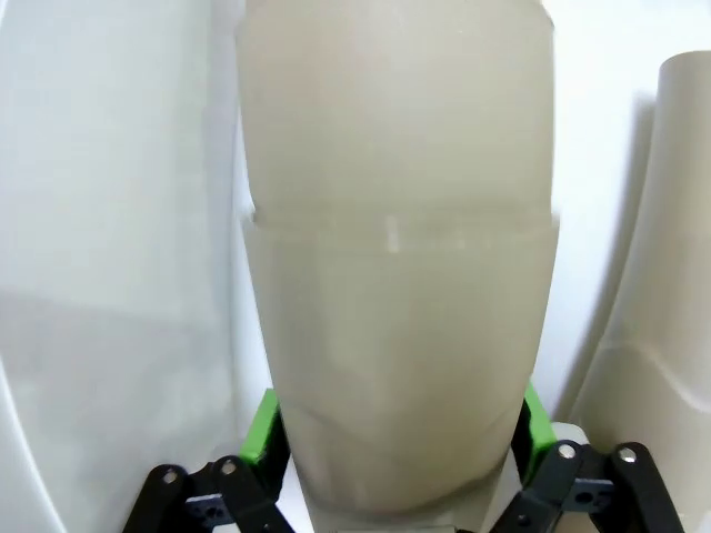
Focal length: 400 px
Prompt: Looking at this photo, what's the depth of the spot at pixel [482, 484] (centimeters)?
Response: 9.8cm

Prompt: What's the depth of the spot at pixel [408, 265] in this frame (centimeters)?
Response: 6.7cm

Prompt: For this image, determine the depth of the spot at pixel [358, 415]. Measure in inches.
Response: 3.2in

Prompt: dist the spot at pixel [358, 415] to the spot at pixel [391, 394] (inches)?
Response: 0.4in

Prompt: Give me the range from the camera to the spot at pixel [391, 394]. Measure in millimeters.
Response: 77mm

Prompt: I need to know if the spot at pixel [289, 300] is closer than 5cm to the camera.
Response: no

